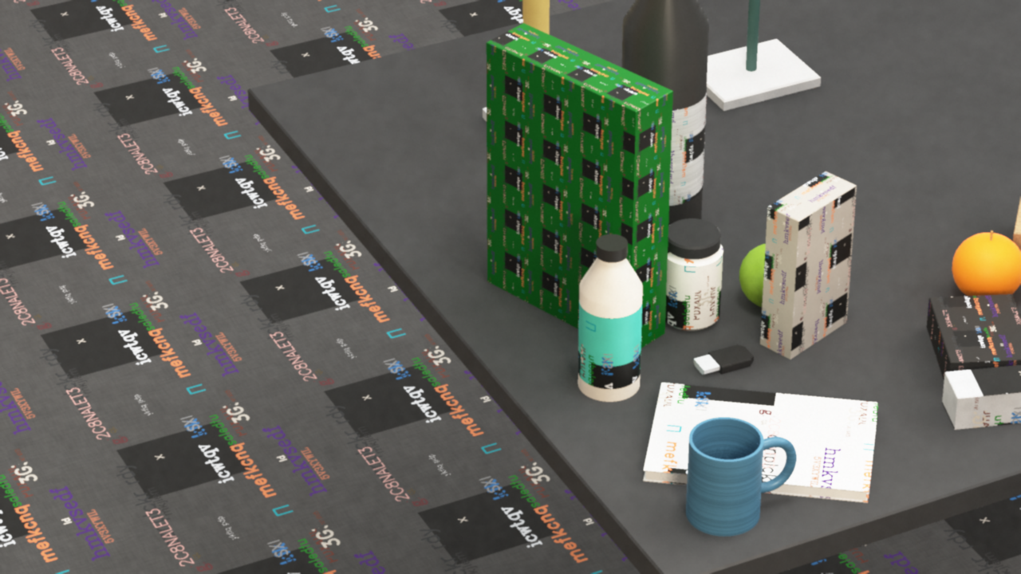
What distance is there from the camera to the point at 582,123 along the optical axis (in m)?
3.03

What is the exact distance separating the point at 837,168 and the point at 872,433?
1.639ft

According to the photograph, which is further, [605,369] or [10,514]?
[10,514]

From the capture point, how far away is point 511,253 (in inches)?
125.49

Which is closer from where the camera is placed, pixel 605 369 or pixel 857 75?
pixel 605 369

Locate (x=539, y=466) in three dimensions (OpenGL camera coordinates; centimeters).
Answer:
(3.8, -23.8, -417.3)

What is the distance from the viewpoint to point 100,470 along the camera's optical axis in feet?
13.66

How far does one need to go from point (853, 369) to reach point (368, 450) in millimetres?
1223

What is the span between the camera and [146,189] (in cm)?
474.6

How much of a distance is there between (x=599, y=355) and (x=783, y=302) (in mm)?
198

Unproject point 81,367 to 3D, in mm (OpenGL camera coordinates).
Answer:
(-592, -112, -4360)

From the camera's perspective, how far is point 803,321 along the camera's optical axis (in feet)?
10.20

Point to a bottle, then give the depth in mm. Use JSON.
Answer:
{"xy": [609, 324], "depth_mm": 3011}

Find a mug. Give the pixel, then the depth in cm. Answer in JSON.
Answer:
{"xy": [730, 474], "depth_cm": 284.8}

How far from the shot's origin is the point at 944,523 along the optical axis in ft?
13.36

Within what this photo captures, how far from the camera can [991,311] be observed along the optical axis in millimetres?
3126

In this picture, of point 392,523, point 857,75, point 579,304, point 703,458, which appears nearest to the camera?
point 703,458

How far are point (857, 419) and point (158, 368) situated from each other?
157.2 centimetres

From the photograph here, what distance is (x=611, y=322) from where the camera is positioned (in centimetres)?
301.0
